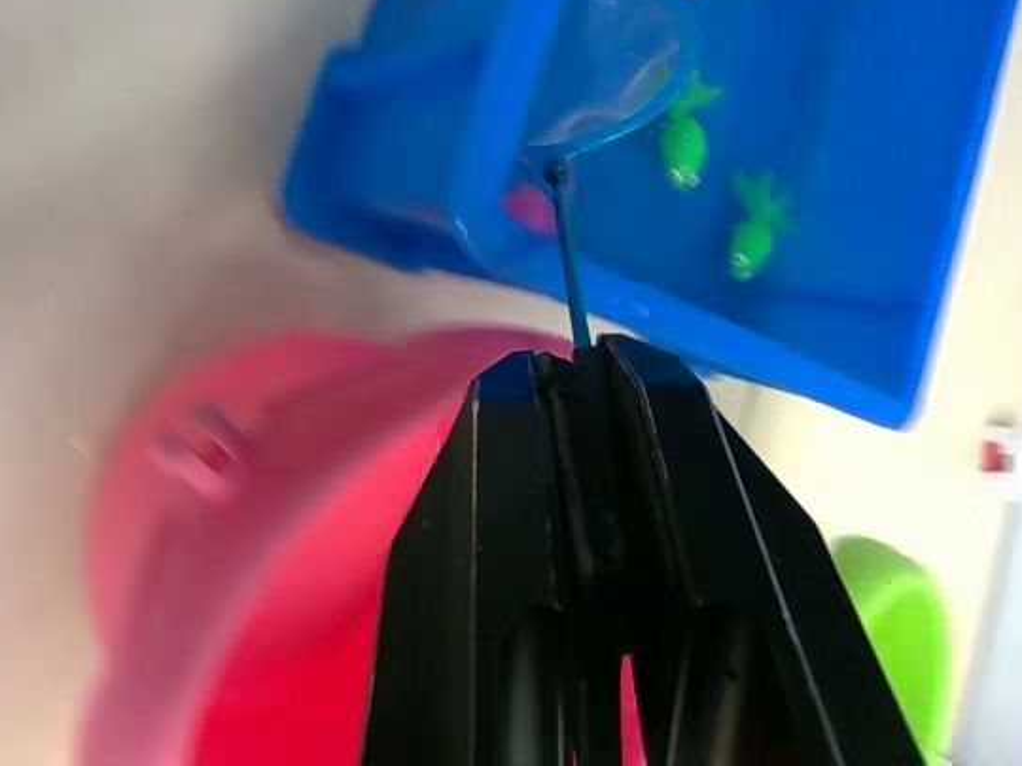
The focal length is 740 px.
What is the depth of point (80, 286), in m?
0.154
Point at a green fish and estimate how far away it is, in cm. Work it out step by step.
Position in the image: (752, 241)
Opposite edges: (757, 272), (763, 174)
Apparent size = sqrt((763 - 757)**2 + (272 - 174)**2) = 98 px
Actual size ~ 3.6 cm
Depth = focal length * actual size / apparent size = 740 * 3.6 / 98 = 27.2 cm
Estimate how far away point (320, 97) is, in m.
0.177
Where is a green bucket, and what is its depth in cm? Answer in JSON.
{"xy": [896, 594], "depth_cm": 30.3}
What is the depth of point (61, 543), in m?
0.157
